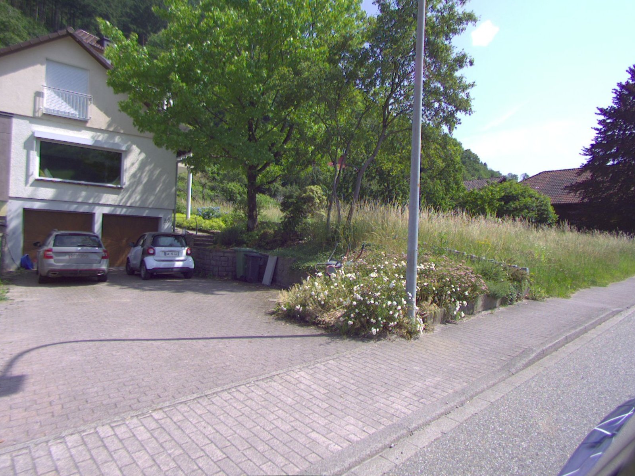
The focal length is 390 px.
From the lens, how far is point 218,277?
13456 mm

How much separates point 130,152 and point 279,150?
629 centimetres

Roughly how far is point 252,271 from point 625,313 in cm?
914

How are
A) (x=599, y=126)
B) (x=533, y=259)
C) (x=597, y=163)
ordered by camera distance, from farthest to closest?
(x=599, y=126), (x=597, y=163), (x=533, y=259)

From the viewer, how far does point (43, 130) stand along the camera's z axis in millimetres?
13824

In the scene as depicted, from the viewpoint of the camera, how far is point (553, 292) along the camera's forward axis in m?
9.47

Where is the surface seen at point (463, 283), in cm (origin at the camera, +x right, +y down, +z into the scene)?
(240, 72, 669)

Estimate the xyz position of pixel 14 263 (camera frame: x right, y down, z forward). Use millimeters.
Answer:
(-10892, 868, 13432)

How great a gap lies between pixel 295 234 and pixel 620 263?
458 inches

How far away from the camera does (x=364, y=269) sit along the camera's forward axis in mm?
7279

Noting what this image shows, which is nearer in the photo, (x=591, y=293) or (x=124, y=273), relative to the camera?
(x=591, y=293)

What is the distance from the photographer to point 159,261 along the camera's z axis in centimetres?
1235

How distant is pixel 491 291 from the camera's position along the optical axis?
7.33 metres

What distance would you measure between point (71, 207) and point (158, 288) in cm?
718

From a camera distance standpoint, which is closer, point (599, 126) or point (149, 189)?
point (149, 189)

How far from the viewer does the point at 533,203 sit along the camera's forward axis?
38560 mm

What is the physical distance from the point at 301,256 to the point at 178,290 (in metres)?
3.58

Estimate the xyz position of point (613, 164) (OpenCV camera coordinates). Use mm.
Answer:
(22793, -5472, 32083)

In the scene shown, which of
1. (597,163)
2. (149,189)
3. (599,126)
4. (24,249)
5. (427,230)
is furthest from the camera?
(599,126)

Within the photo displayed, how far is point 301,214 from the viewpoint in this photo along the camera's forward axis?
50.8 feet

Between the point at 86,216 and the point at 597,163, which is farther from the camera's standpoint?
the point at 597,163

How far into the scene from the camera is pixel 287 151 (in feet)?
47.4

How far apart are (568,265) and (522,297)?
14.3ft
